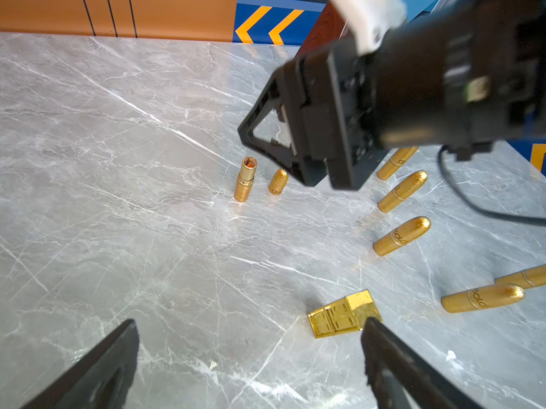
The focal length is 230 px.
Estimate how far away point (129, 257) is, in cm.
22.8
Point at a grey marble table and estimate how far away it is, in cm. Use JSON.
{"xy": [73, 177], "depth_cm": 25.9}
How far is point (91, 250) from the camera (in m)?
0.22
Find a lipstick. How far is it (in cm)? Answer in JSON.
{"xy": [245, 179], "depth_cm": 25.4}
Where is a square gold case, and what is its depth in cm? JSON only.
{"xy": [342, 315], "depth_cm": 18.2}
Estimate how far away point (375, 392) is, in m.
0.09
